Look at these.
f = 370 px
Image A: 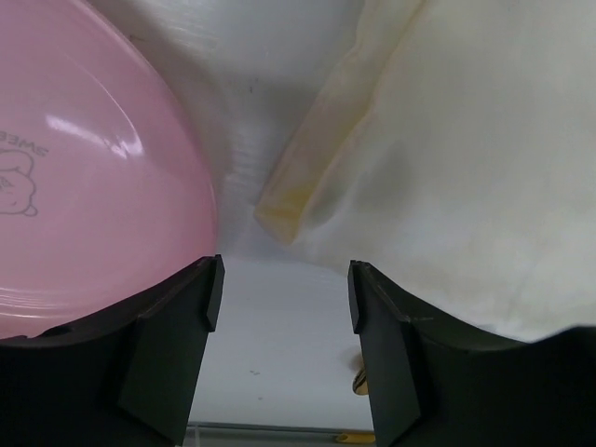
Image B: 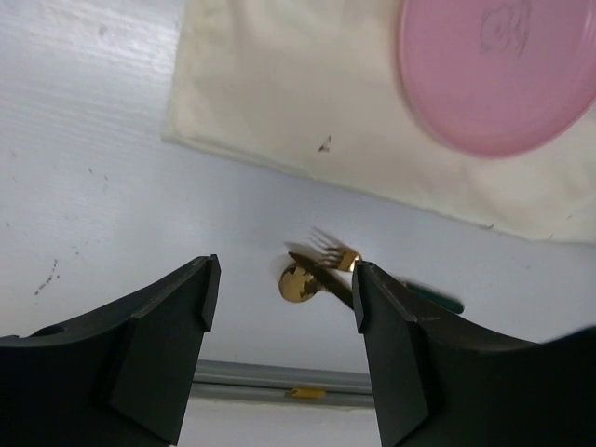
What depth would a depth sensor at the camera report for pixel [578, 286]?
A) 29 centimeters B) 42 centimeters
B
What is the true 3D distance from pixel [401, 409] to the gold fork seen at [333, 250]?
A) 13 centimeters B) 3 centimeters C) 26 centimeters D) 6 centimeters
C
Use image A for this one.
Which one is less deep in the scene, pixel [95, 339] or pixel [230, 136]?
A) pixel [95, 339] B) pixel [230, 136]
A
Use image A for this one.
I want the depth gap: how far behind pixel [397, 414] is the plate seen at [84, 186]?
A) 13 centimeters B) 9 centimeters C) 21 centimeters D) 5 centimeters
B
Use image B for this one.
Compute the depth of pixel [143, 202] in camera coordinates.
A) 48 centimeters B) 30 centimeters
B
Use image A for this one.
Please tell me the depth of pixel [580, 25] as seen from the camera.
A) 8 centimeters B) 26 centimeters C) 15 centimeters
C
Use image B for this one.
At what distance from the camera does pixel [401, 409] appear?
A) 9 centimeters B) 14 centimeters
A
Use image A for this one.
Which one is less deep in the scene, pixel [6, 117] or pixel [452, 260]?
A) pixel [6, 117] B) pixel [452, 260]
A
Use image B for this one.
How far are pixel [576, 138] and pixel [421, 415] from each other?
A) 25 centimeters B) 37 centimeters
B
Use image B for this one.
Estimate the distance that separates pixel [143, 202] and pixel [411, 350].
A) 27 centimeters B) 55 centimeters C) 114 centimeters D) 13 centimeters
A
